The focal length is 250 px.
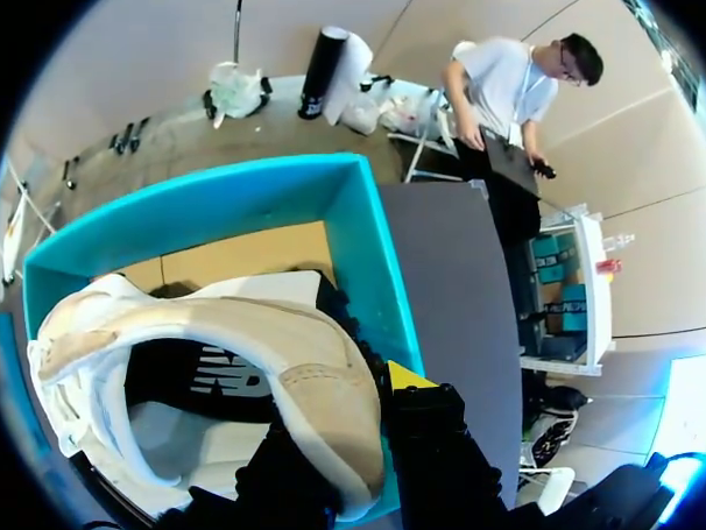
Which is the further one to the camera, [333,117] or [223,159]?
[333,117]

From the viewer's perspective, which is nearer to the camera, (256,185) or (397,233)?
(256,185)

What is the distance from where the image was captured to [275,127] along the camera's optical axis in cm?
113.5

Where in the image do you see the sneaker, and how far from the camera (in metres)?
(203,337), 0.076 metres

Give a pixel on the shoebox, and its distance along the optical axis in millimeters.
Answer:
[226, 200], 176 millimeters

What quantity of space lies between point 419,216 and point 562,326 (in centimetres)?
114.8

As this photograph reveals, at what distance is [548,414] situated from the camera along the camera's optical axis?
2.683 feet

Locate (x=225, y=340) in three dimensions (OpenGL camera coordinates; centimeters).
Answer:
(-4.5, -2.6, -7.5)

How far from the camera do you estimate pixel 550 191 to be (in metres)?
1.46

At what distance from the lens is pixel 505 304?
1.272 feet

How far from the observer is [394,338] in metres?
0.18

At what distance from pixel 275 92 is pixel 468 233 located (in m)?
1.42

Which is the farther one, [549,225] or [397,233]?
[549,225]

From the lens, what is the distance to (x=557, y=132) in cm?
120.4

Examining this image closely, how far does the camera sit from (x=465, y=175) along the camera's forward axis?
34.92 inches

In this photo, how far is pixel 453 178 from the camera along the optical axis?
129.5 cm

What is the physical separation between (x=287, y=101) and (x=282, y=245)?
4.381 ft

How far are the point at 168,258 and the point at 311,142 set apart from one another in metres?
1.14

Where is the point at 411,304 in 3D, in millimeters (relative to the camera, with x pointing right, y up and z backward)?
(81, -55, -331)
